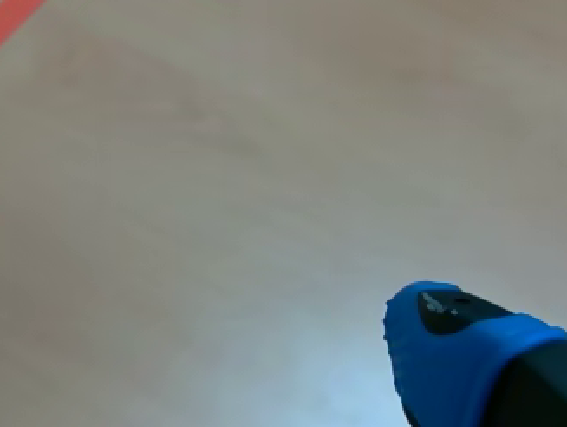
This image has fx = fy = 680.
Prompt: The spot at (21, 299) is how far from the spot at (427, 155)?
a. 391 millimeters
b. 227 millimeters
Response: b. 227 millimeters

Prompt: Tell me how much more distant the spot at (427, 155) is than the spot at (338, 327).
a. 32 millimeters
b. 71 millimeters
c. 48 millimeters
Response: b. 71 millimeters

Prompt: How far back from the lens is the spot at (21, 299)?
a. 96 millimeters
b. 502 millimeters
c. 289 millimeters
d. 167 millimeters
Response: c. 289 millimeters

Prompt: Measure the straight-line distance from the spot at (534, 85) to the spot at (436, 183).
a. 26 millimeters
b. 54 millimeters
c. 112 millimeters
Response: c. 112 millimeters

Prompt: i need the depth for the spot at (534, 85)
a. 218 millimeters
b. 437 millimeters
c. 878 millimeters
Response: b. 437 millimeters

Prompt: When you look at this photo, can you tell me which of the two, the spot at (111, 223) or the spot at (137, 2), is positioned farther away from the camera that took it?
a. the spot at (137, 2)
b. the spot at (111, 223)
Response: a. the spot at (137, 2)

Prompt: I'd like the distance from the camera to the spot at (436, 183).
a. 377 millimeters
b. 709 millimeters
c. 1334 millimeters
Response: a. 377 millimeters

